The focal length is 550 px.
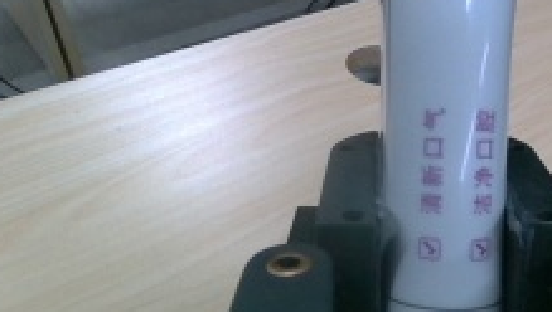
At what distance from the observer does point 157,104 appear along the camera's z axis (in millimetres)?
339

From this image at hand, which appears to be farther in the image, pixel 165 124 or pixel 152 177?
pixel 165 124

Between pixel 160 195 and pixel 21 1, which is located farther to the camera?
pixel 21 1

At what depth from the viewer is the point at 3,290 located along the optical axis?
246 millimetres

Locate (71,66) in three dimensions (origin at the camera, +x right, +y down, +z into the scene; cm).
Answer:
(-53.2, -24.0, 157.1)

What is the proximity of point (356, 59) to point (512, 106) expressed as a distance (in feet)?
0.367

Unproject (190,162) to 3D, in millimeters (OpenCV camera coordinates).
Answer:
(-43, 3, 302)

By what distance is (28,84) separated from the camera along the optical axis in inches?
60.21

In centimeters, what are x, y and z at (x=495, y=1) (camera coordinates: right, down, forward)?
(3.1, -2.2, 7.3)

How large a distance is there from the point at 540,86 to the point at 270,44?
190mm

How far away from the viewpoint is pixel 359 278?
0.077 m

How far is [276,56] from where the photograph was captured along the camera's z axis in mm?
380

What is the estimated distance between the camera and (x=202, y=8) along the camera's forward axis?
1.818 m

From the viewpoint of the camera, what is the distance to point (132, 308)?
0.776 ft

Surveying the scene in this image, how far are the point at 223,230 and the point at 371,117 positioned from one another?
0.392 feet

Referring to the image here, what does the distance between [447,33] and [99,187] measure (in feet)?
0.799

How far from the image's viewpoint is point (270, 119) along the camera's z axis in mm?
328

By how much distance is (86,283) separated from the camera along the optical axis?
247mm

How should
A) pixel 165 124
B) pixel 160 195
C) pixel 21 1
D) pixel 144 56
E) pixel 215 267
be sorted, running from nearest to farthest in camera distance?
pixel 215 267 → pixel 160 195 → pixel 165 124 → pixel 21 1 → pixel 144 56

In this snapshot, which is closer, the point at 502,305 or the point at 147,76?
the point at 502,305

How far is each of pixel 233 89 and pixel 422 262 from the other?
0.281 meters

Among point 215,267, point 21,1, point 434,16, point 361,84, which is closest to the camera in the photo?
point 434,16

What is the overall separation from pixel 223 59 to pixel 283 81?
0.048 metres
